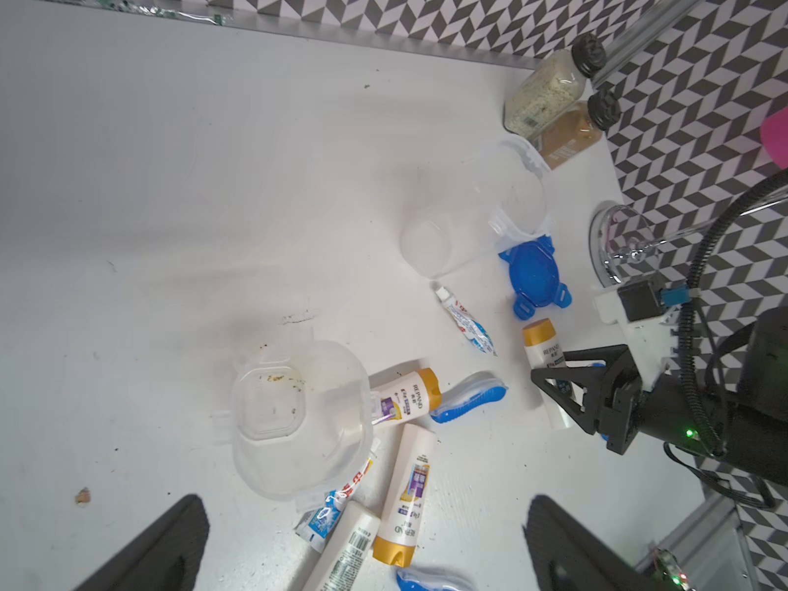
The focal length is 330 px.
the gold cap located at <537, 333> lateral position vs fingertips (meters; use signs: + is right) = 0.217
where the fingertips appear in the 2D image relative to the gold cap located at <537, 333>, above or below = below
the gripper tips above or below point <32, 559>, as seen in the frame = above
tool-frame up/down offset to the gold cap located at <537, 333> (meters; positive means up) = -0.104
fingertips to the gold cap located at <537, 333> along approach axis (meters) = 0.278
